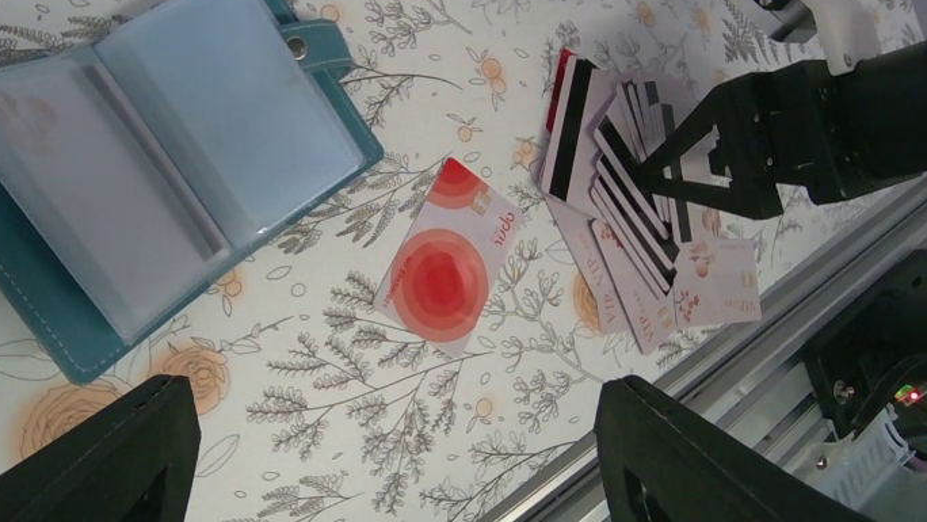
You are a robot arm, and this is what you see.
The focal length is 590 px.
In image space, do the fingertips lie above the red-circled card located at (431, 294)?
Nope
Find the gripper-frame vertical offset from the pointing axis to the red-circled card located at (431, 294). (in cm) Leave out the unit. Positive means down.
9.0
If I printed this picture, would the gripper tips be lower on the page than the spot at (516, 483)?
Nope
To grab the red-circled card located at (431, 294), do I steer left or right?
right
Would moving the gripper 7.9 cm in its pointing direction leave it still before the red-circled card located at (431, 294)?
Yep
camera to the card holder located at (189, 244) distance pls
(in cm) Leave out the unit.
21.8
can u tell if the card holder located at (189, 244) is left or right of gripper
left
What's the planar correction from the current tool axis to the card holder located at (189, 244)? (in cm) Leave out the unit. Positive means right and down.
[-7.8, 3.8]
